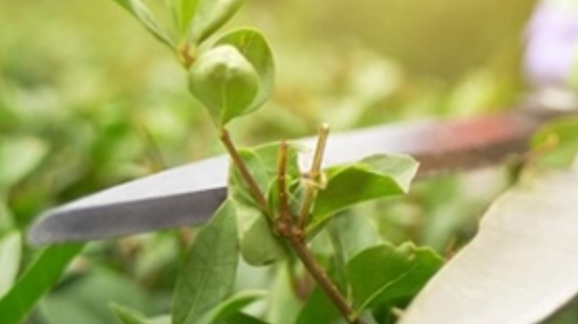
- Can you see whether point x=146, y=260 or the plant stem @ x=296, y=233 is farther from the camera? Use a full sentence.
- Comparing point x=146, y=260 with the plant stem @ x=296, y=233, the object at greater depth is point x=146, y=260.
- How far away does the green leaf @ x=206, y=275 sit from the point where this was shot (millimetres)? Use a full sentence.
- The photo places the green leaf @ x=206, y=275 at a depth of 552mm.
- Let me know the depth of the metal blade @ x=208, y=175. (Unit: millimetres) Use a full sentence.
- Measured from the camera, the metal blade @ x=208, y=175 is 576mm away.
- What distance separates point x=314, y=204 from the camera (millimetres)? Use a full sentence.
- The camera sees point x=314, y=204 at a depth of 546mm.
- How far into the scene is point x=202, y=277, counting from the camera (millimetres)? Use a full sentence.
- The scene depth at point x=202, y=277 is 553mm.
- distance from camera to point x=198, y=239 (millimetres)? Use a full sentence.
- Along the camera's viewing axis, point x=198, y=239 is 551mm out.
